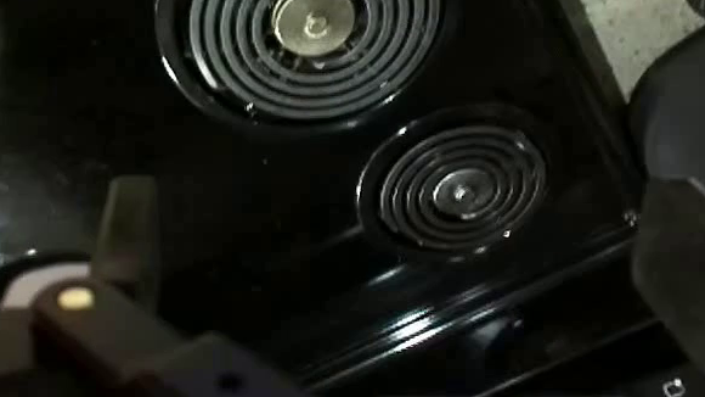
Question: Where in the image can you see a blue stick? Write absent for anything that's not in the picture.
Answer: absent

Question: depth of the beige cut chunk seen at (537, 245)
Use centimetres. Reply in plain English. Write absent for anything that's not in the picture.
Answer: absent

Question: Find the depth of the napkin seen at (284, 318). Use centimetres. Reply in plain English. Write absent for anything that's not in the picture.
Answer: absent

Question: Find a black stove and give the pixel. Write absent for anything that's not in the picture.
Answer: (39, 115)

